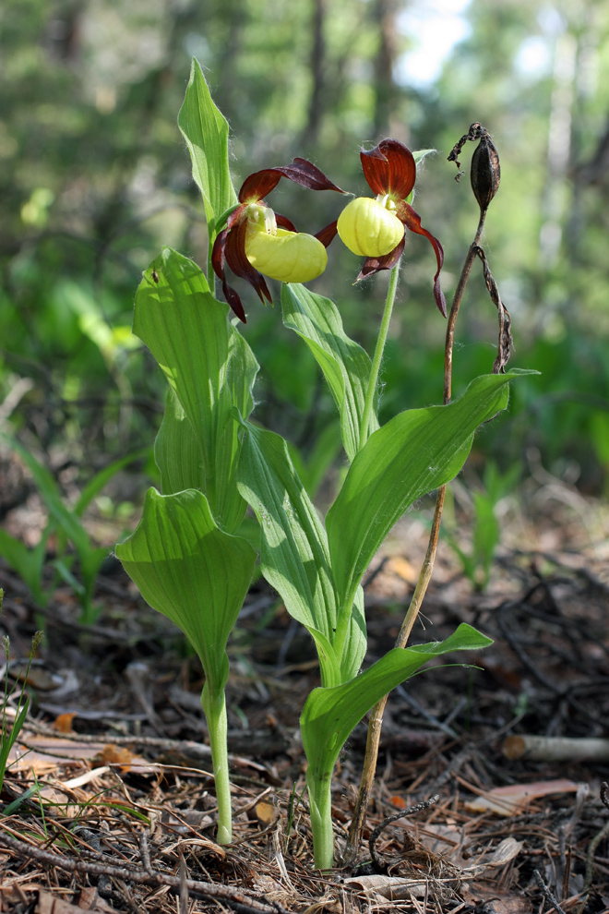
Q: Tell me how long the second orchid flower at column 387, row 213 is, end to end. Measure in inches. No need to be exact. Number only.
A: 3
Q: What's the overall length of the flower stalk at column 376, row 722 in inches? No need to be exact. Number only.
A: 12
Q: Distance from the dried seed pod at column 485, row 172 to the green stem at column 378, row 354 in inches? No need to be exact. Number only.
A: 3
